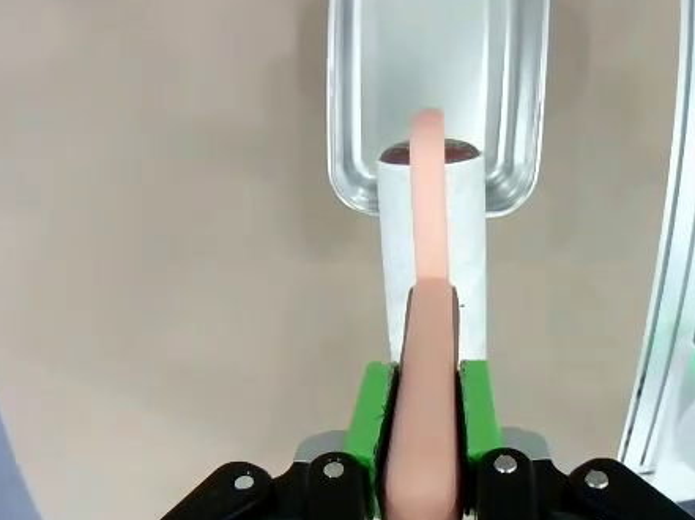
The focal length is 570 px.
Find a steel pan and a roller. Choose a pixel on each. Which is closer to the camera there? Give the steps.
Steel pan: at (434, 30), depth ≈ 33.1 cm
Roller: at (427, 241), depth ≈ 18.8 cm
Depths: 18.8 < 33.1
Closer to the camera: roller
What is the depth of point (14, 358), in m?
0.423
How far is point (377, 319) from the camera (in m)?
0.425
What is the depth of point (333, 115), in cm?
32.7
